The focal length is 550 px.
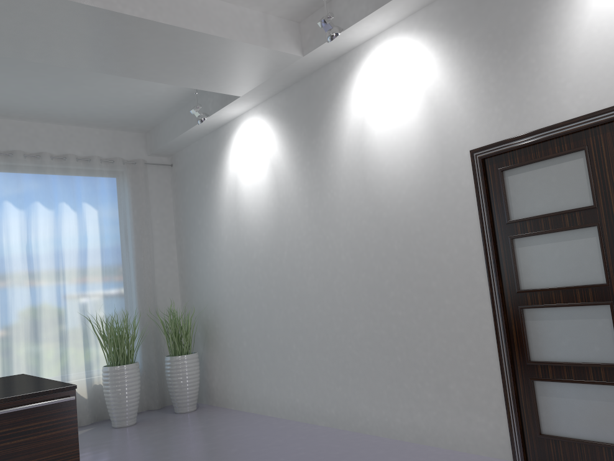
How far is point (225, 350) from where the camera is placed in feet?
20.8

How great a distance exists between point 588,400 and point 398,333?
144cm

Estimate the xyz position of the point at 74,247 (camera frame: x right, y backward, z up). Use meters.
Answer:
(-2.69, -6.37, -0.20)

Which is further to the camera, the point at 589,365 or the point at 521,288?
the point at 521,288

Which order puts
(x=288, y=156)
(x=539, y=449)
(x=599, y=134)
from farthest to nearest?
(x=288, y=156), (x=539, y=449), (x=599, y=134)

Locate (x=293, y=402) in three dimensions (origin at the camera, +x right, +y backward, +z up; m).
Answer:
(-0.14, -5.35, -1.67)

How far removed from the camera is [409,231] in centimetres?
420

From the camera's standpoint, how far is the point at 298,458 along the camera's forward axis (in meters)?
4.12

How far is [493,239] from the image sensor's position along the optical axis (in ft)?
12.0

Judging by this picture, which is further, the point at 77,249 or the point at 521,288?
the point at 77,249

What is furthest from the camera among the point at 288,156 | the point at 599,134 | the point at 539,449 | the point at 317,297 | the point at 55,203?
the point at 55,203

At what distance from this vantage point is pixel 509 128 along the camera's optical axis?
3545 mm

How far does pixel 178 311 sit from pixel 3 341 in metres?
2.05

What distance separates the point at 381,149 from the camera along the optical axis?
441cm

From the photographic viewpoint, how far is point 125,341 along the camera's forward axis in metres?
6.13

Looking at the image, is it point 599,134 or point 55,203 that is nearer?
point 599,134

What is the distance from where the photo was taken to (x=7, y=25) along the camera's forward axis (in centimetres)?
371

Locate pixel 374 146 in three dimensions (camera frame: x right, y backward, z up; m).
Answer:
(0.55, -4.47, 0.68)

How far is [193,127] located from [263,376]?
2861 millimetres

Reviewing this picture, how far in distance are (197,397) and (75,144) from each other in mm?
3364

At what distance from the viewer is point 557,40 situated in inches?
130

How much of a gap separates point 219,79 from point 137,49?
0.91 m

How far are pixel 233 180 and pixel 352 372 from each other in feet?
8.51
